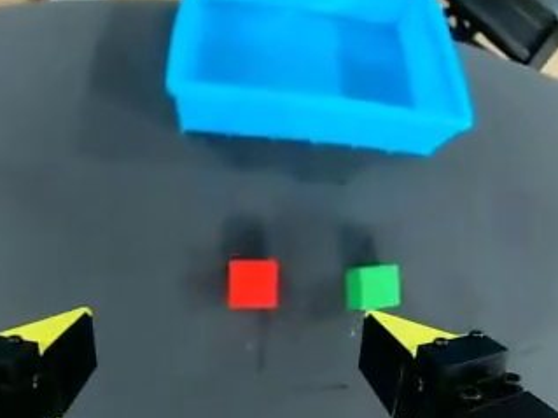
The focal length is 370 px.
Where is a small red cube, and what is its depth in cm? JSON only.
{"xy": [252, 280], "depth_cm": 23.2}
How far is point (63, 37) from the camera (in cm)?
32.2
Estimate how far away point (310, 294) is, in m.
0.259
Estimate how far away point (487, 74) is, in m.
0.345
